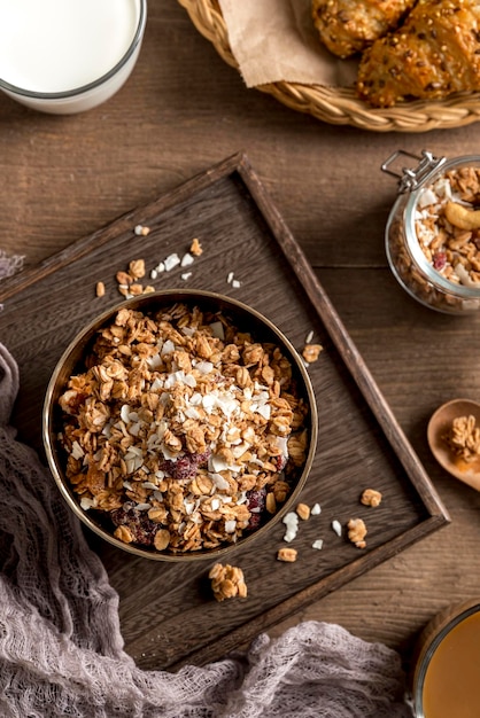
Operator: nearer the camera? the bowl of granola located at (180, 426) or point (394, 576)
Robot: That would be the bowl of granola located at (180, 426).
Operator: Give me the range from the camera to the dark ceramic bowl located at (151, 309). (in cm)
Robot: Around 70.5 centimeters.
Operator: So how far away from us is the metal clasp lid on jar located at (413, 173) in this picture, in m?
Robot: That's 0.735 meters.
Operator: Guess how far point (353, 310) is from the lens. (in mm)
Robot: Looks like 783 millimeters.
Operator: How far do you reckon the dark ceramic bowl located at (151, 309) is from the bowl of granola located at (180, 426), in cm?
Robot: About 9.3 centimeters apart.
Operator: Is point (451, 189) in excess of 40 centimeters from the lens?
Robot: yep
